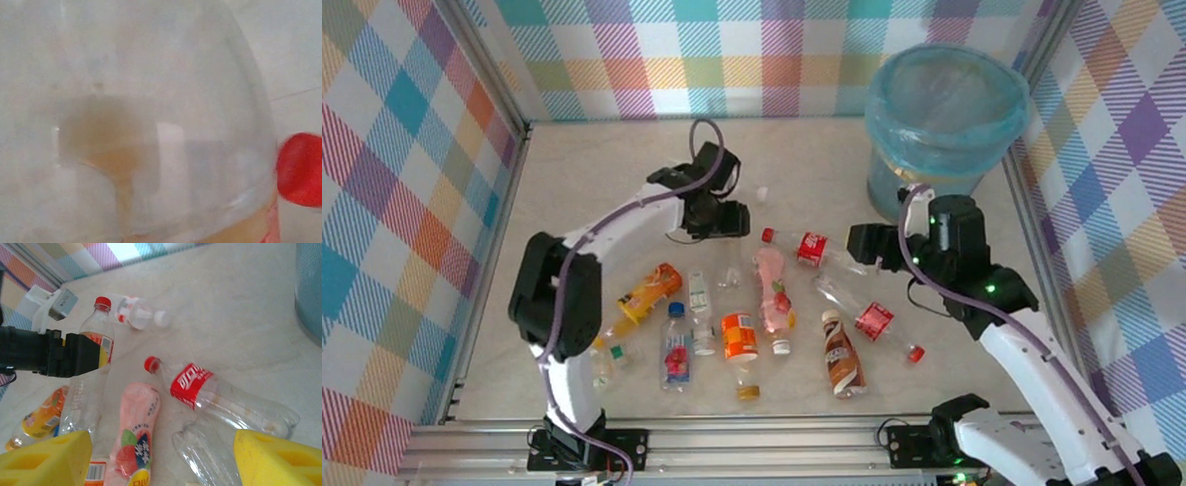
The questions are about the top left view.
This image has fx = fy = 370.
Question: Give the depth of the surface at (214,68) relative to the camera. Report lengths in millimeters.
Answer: roughly 186 mm

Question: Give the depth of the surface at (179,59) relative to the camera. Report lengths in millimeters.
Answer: roughly 182 mm

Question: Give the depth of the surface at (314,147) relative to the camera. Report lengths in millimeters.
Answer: roughly 144 mm

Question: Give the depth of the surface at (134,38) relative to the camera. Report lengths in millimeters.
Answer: roughly 178 mm

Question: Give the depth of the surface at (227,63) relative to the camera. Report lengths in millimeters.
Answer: roughly 187 mm

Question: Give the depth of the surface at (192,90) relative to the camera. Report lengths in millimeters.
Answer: roughly 180 mm

